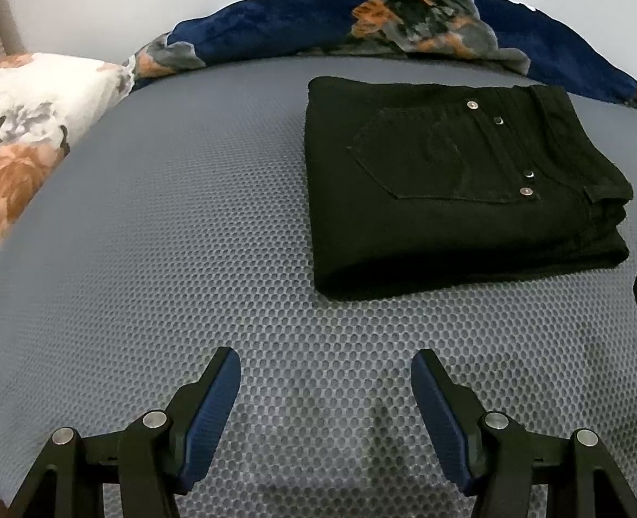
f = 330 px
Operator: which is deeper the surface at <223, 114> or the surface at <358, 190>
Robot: The surface at <223, 114>.
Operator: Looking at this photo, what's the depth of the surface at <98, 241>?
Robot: Approximately 25.2 cm.
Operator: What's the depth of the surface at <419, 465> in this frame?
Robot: Approximately 13.7 cm.
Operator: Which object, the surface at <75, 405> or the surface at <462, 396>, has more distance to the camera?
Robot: The surface at <75, 405>.
